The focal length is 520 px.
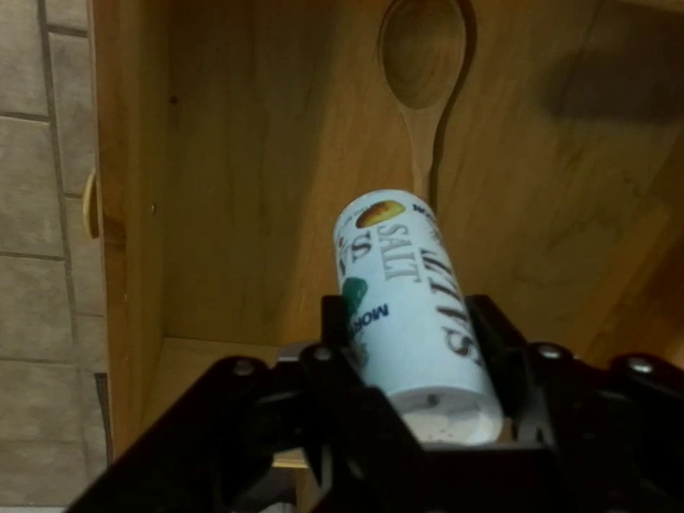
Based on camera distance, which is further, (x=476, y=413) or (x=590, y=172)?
(x=590, y=172)

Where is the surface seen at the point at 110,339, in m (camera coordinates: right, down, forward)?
(-0.129, 0.046, 0.284)

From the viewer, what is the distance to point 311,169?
393 mm

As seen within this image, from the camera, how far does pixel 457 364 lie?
14.3 cm

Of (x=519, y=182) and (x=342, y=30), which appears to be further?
(x=519, y=182)

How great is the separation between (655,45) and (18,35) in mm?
893

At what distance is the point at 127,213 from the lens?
243 mm

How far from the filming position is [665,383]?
0.115m

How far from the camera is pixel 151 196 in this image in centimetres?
31.3

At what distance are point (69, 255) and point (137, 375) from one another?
0.857m

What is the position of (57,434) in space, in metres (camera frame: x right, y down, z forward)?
(-0.773, 0.484, 1.378)

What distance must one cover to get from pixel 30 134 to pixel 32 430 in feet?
2.814

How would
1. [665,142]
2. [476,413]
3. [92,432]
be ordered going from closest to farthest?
1. [476,413]
2. [665,142]
3. [92,432]

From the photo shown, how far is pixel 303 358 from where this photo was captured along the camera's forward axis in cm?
12.4

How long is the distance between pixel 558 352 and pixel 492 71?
0.287m

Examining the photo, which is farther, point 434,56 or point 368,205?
point 434,56

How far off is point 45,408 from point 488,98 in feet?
4.523

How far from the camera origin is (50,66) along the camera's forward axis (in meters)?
0.857

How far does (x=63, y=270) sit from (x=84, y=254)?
65 mm

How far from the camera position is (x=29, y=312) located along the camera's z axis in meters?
1.137

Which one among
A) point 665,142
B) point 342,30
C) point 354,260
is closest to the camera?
point 354,260

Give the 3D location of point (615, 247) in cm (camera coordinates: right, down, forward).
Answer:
(23.6, -0.8, 46.8)

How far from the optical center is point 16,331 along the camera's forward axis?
45.78 inches
